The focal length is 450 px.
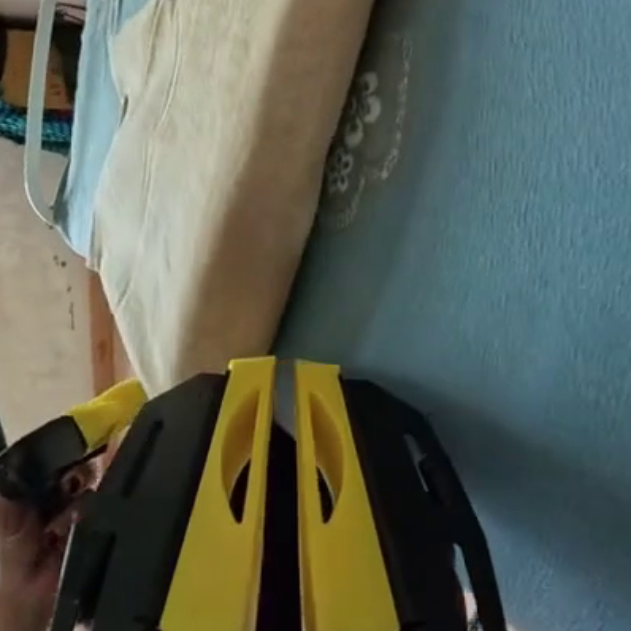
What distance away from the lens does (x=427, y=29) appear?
15.6 cm

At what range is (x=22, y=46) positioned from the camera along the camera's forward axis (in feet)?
6.10

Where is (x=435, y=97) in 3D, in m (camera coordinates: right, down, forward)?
(0.046, -0.083, 0.157)

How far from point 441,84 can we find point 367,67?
0.147 feet

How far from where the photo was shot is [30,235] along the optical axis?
9.521 ft

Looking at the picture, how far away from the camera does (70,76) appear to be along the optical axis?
2.05 metres

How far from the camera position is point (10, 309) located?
2.97 metres

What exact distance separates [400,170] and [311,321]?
8.5 centimetres

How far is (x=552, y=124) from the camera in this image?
12.2 centimetres

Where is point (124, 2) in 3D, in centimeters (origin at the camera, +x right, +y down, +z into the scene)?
(-28.5, -50.4, 57.4)

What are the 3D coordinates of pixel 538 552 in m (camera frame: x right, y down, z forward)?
(0.075, 0.075, 0.123)

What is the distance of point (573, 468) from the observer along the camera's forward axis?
0.390 ft

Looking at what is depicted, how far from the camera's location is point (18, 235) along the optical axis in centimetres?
284.8

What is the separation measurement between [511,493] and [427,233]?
0.320 ft

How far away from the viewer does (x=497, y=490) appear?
0.14 m
